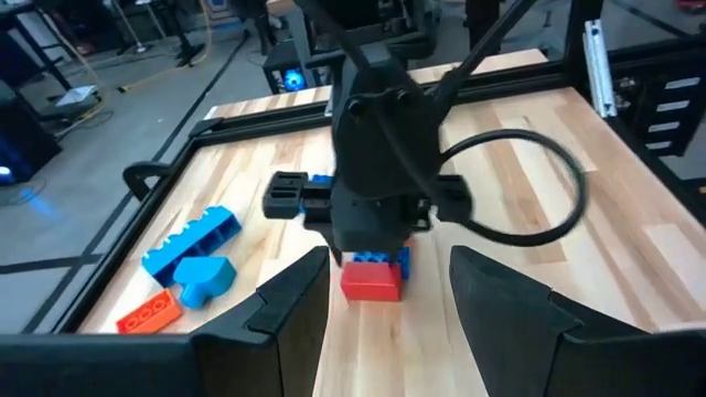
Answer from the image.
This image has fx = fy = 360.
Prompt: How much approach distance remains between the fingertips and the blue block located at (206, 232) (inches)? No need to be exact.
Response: I'd say 13 in.

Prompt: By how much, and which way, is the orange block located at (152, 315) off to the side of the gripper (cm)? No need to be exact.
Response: 25 cm to the left.

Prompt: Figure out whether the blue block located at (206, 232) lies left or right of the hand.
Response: Left, that's it.

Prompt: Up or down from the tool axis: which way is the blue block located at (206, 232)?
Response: In the end effector's frame, the vertical direction toward the blue block located at (206, 232) is down.

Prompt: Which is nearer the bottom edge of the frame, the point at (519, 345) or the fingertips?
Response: The point at (519, 345) is closer to the bottom edge than the fingertips.

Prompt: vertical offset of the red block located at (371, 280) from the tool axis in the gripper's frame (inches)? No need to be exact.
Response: The up/down offset of the red block located at (371, 280) from the tool axis, in the gripper's own frame, is 6 in down.

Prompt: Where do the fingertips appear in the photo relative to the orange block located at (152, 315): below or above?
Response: The fingertips appear above the orange block located at (152, 315) in the photo.

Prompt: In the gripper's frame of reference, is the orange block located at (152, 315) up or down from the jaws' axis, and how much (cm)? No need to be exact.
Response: The up/down move of the end effector in its own frame that lines it up with the orange block located at (152, 315) is 21 cm down.

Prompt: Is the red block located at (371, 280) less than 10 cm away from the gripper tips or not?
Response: No.

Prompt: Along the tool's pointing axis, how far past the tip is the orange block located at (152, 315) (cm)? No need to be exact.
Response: The orange block located at (152, 315) is 24 cm ahead.

